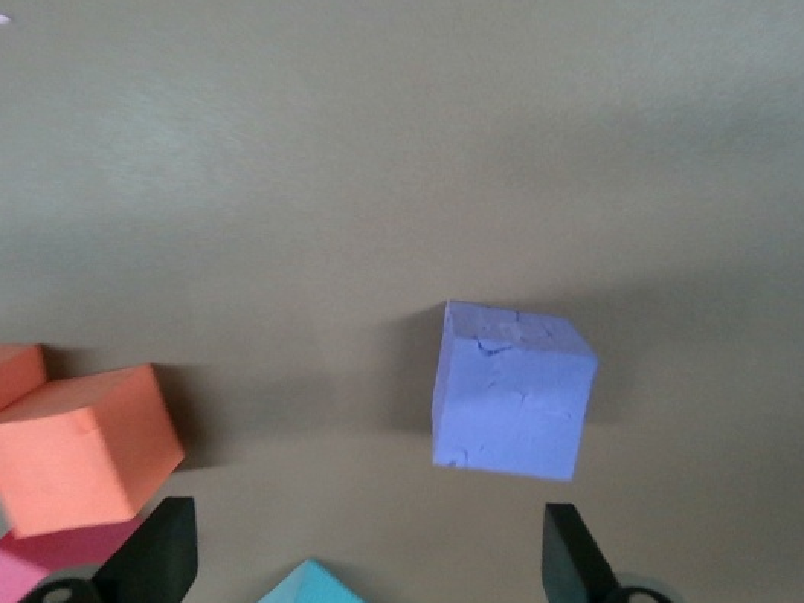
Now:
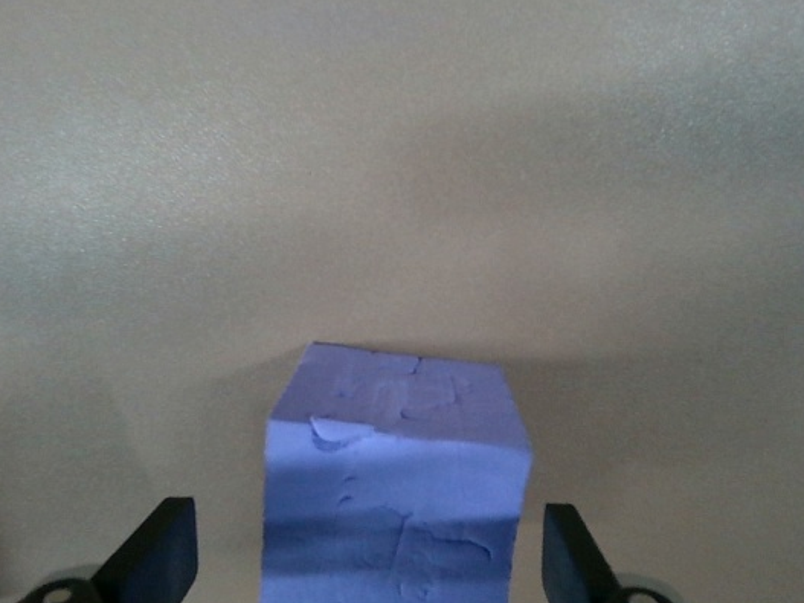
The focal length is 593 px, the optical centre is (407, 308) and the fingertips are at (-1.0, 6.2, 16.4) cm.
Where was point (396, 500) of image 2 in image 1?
[521, 384]
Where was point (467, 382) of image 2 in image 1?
[550, 325]
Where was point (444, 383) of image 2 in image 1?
[538, 326]
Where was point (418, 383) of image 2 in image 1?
[523, 325]
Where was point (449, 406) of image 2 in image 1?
[546, 337]
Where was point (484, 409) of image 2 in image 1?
[565, 339]
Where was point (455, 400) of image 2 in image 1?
[547, 334]
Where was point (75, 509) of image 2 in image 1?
[283, 405]
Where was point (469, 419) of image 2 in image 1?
[559, 343]
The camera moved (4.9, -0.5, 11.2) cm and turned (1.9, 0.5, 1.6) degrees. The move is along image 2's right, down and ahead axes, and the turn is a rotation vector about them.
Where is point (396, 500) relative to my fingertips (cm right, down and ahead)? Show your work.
Same point in image 1: (521, 384)
Lens distortion: small
Corrected for the turn = (521, 384) rotated by (-1.9, -0.5, -1.6) degrees = (519, 401)
Shift in x = 519 - 396 = 123 px
Pixels from centre = 519 - 407 = 112 px
Depth = (focal length * move right - pixels from centre * move ahead) / shift = (593 * 4.9 - 112 * 11.2) / 123 = (2905.7 - 1254.4) / 123 = 1651.3 / 123 = 13.4 cm
Right of the camera = (x - centre x) * depth / focal length = (396 - 407) * 13.4 / 593 = -0.2 cm
Down from the camera = (y - centre y) * depth / focal length = (500 - 308) * 13.4 / 593 = 4.3 cm
From the fingertips = (right, down, depth) - fingertips = (-0.2, 4.3, 13.4) - (-1.0, 6.2, 16.4) = (0.8, -1.9, -3.0) cm
Between the fingers? no
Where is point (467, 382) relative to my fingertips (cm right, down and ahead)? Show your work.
Same point in image 1: (550, 325)
Lens distortion: small
Corrected for the turn = (550, 325) rotated by (-1.9, -0.5, -1.6) degrees = (545, 341)
Shift in x = 545 - 467 = 78 px
Pixels from centre = 545 - 407 = 138 px
Depth = (focal length * move right - pixels from centre * move ahead) / shift = (593 * 4.9 - 138 * 11.2) / 78 = (2905.7 - 1545.6) / 78 = 1360.1 / 78 = 17.4 cm
Right of the camera = (x - centre x) * depth / focal length = (467 - 407) * 17.4 / 593 = 1.8 cm
Down from the camera = (y - centre y) * depth / focal length = (382 - 308) * 17.4 / 593 = 2.2 cm
From the fingertips = (right, down, depth) - fingertips = (1.8, 2.2, 17.4) - (-1.0, 6.2, 16.4) = (2.8, -4.0, 1.0) cm
Between the fingers? no
